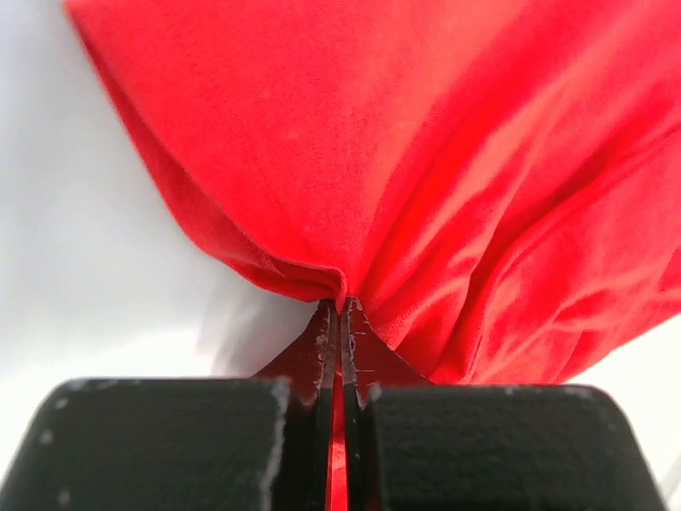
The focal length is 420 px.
Of the point at (x=545, y=338) and the point at (x=218, y=112), the one farther from the camera is the point at (x=545, y=338).
The estimated depth of the point at (x=239, y=208) from the camera is 12.6 cm.
The point at (x=537, y=114) sits 15.6 cm from the camera.
Looking through the camera, the point at (x=165, y=18) is about 10.4 cm away.
The real-world distance between the point at (x=537, y=114) and the point at (x=347, y=117) is approximately 7.7 cm.
The real-world distance between the point at (x=218, y=112) and the point at (x=545, y=338) is approximately 18.9 cm.
The range from the camera to the point at (x=347, y=117) is 13.0 cm.
